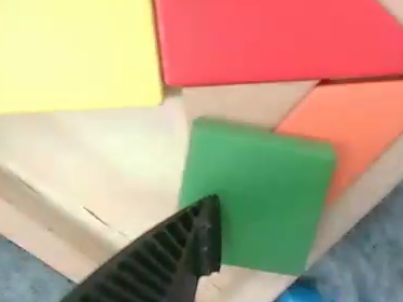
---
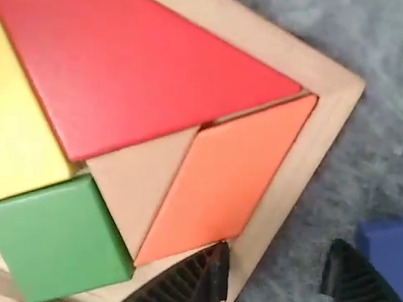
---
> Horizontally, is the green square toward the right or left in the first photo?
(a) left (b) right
b
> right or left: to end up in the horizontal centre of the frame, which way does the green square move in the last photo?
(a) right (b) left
a
